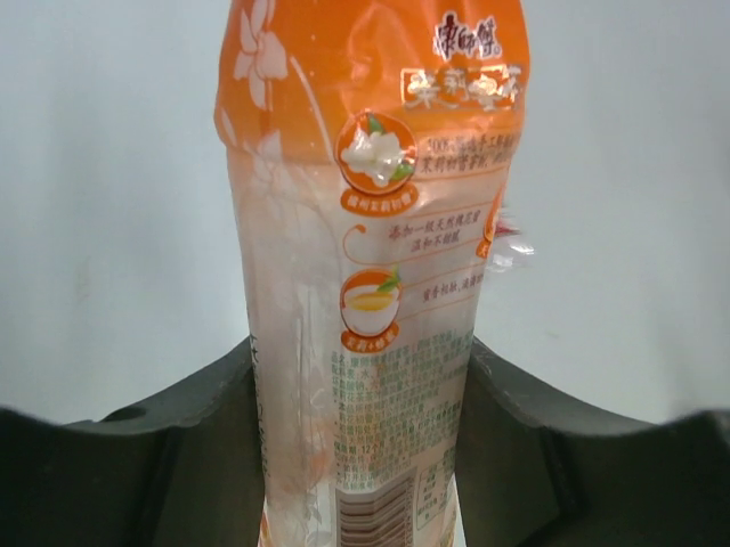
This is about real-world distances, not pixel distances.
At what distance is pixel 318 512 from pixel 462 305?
0.06 m

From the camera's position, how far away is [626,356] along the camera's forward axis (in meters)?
0.36

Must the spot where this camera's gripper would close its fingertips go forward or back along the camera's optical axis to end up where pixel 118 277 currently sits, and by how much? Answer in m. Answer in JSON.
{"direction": "forward", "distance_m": 0.132}

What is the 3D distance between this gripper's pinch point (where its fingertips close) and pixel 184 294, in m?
0.18

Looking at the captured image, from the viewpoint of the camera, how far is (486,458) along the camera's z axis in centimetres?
9.0

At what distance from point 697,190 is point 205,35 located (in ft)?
1.57

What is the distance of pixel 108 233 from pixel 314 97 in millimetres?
272

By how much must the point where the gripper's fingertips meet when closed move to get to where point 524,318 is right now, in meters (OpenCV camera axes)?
(0.124, 0.015, 0.200)

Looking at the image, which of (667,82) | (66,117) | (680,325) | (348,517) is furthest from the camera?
(667,82)

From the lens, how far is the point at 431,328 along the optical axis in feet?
0.30

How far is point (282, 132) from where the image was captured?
72 mm

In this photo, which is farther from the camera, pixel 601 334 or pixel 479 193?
pixel 601 334

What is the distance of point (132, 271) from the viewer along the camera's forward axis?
28.5 cm

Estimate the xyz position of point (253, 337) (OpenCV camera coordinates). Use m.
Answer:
(-0.026, 0.014, 0.099)

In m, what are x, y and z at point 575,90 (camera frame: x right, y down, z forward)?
(0.204, -0.184, 0.436)

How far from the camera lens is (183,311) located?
286 mm

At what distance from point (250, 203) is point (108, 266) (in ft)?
0.81

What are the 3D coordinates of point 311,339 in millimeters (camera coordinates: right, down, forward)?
(-11, 12, 87)

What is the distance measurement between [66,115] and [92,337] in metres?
0.16

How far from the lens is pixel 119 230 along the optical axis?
0.29 m

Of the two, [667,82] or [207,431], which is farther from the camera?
[667,82]

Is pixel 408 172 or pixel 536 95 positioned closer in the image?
pixel 408 172

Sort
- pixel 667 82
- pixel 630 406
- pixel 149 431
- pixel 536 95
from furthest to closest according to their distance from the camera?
pixel 667 82 → pixel 536 95 → pixel 630 406 → pixel 149 431

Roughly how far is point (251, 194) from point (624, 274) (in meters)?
0.39

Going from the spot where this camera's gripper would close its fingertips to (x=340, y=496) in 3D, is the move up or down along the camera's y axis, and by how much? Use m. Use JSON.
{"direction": "down", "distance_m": 0.033}

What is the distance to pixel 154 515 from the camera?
61 mm

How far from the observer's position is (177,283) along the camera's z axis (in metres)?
0.29
